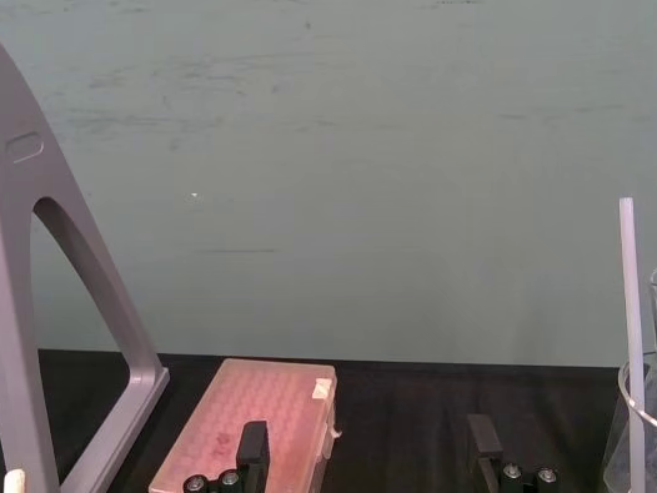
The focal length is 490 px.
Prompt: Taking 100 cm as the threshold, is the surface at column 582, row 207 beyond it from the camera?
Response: no

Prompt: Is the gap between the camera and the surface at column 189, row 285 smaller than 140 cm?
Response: yes

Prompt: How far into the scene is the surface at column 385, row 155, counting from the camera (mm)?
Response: 631 mm

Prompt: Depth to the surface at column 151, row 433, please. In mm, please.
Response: 365 mm

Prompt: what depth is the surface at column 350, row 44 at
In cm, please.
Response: 58.1 cm

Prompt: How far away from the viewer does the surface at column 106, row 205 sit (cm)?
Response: 71.0 cm

